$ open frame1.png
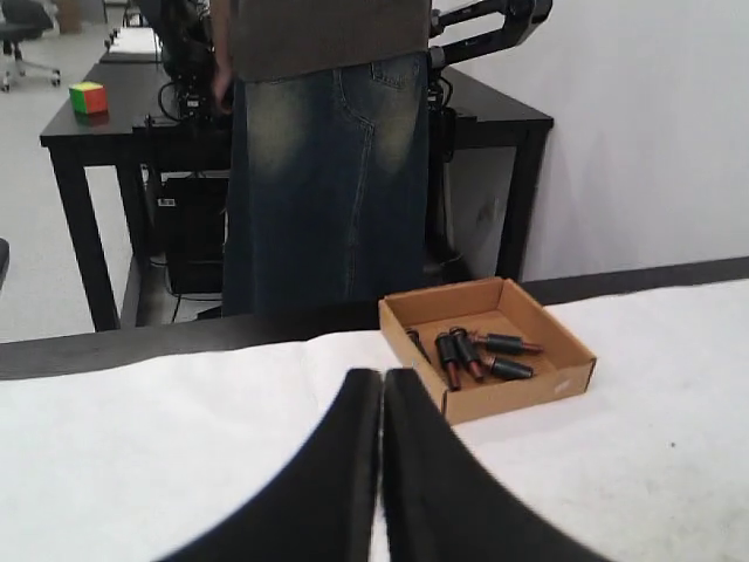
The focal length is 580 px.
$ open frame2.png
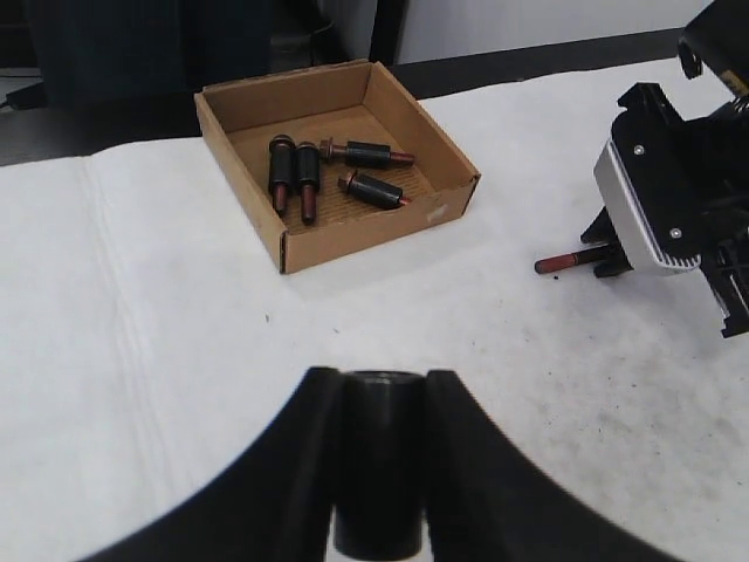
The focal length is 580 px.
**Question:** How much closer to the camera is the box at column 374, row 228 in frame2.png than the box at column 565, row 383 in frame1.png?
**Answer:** 13.3 centimeters.

